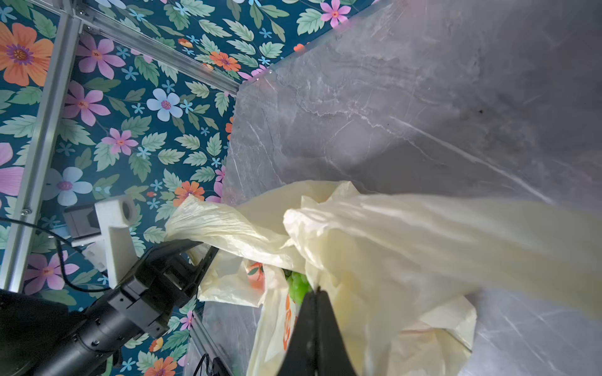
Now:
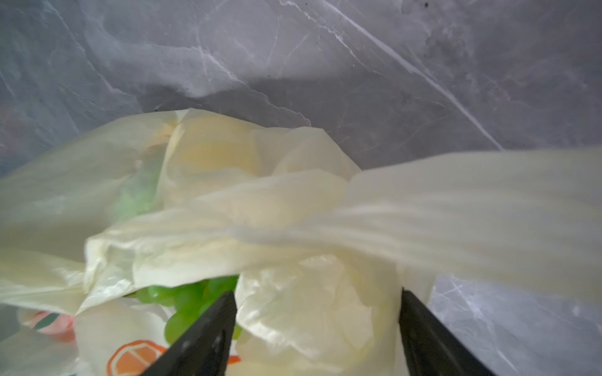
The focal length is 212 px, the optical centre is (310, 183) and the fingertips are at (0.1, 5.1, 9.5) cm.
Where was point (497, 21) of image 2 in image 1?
[555, 114]
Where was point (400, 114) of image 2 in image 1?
[468, 195]
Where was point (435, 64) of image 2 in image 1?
[496, 154]
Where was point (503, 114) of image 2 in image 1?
[583, 193]
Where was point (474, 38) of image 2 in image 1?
[534, 130]
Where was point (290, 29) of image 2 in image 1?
[378, 141]
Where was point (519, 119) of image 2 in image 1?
out of view
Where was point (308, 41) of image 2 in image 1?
[390, 147]
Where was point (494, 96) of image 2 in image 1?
[569, 177]
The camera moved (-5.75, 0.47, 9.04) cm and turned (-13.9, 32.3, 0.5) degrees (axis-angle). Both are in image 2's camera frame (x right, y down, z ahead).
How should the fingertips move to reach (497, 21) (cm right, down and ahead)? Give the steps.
Match in image 1: (555, 114)
Lens distortion: small
With the camera's turn undone = (555, 114) rotated by (13.9, -32.3, -0.5) degrees = (383, 85)
Shift in x = 383 - 497 = -114 px
Pixels from centre = 383 - 310 = 73 px
Depth = (focal length * move right - pixels from centre * move ahead) / shift = (212 * (-5.75) - 73 * 9.04) / (-114) = (-1219 - 659.92) / (-114) = -1878.92 / (-114) = 16.5 cm
Right of the camera ~ 14.6 cm
Down from the camera ~ -11.9 cm
From the fingertips = (right, down, depth) - fingertips = (14.6, -11.9, 16.5) - (0.1, 5.1, 9.5) = (14.5, -17.0, 7.0) cm
Between the fingers? no
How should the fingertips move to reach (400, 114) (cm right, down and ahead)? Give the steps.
Match in image 1: (468, 195)
Lens distortion: small
With the camera's turn undone = (468, 195) rotated by (13.9, -32.3, -0.5) degrees = (327, 144)
Shift in x = 327 - 400 = -73 px
Pixels from centre = 327 - 310 = 17 px
Depth = (focal length * move right - pixels from centre * move ahead) / shift = (212 * (-5.75) - 17 * 9.04) / (-73) = (-1219 - 153.68) / (-73) = -1372.68 / (-73) = 18.8 cm
Right of the camera ~ 8.0 cm
Down from the camera ~ -5.7 cm
From the fingertips = (right, down, depth) - fingertips = (8.0, -5.7, 18.8) - (0.1, 5.1, 9.5) = (7.9, -10.8, 9.3) cm
Between the fingers? no
